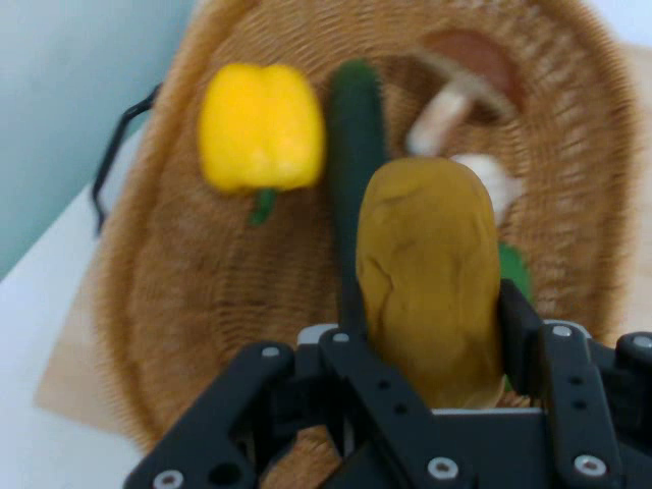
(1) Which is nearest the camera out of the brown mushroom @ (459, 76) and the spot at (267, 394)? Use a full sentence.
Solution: Of the brown mushroom @ (459, 76) and the spot at (267, 394), the lower depth value goes to the spot at (267, 394).
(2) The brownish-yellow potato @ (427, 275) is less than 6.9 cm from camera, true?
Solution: no
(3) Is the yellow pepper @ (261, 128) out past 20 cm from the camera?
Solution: yes
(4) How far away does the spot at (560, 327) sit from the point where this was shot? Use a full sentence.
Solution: From the lens, the spot at (560, 327) is about 14.3 cm away.
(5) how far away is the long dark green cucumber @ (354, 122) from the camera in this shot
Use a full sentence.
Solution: The depth of the long dark green cucumber @ (354, 122) is 37.3 cm.
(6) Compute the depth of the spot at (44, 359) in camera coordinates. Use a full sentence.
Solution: The distance from the camera to the spot at (44, 359) is 40.2 cm.
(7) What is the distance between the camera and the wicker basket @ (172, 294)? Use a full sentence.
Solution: Looking through the camera, the wicker basket @ (172, 294) is about 37.2 cm away.
